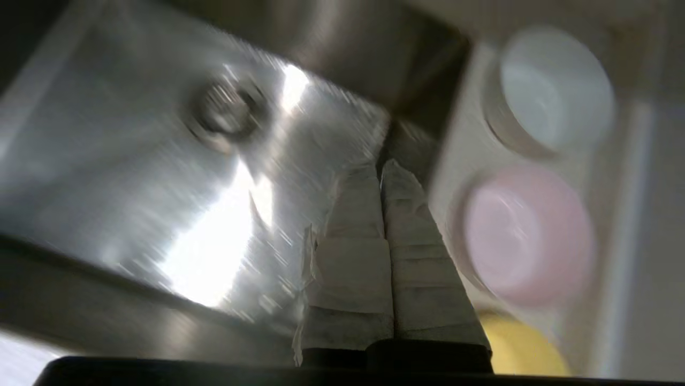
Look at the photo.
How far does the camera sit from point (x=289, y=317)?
That's 0.46 meters.
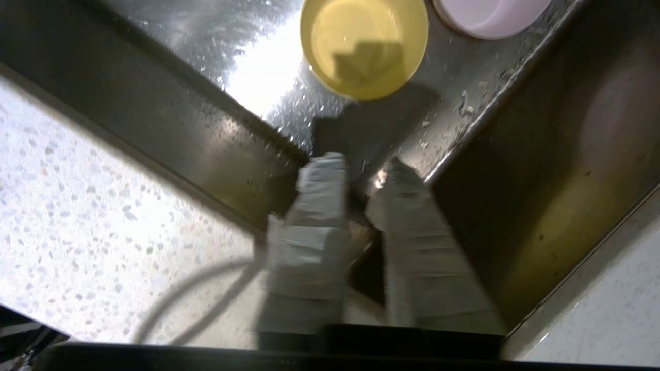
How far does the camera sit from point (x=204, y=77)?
That's 0.35 meters.
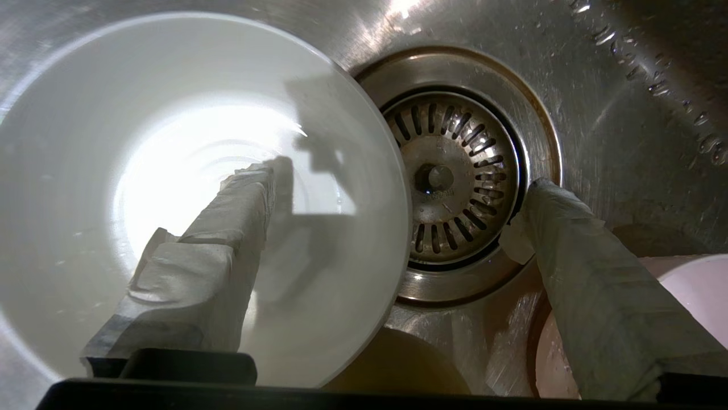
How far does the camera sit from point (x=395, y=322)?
That's 0.21 meters.
